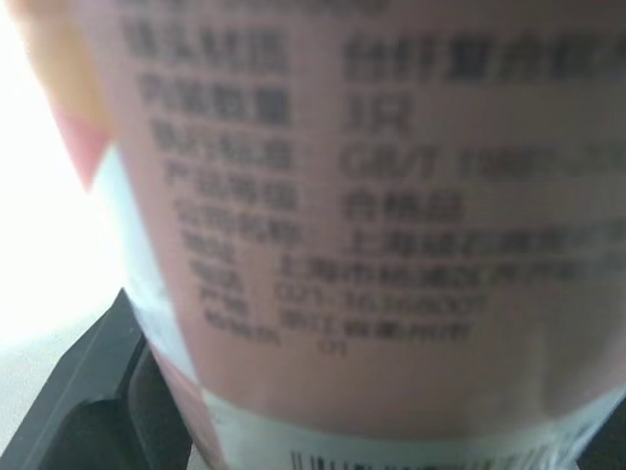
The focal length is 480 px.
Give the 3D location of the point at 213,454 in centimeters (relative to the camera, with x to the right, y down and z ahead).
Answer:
(-1.3, 2.8, 6.0)

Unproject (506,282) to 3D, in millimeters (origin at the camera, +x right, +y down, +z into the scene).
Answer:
(17, 4, 42)

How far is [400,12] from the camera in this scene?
0.032 m

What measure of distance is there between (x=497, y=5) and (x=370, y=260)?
0.071 feet

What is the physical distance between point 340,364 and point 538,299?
0.066 feet

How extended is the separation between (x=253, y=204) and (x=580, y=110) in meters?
0.027

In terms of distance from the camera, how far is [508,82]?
0.034 metres

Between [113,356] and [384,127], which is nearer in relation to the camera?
[384,127]

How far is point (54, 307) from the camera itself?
12.4 centimetres

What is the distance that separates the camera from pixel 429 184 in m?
0.037

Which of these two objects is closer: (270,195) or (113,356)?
(270,195)

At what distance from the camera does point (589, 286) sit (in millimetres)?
43

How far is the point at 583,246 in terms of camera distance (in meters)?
0.040

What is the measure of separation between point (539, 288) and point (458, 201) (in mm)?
13

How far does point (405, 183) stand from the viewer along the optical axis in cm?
3.8

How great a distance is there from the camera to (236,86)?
37 millimetres

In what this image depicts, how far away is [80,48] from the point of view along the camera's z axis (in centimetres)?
4.0

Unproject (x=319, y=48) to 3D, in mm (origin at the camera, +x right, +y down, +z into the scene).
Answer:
(0, -13, 34)

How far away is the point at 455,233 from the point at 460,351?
0.014 meters
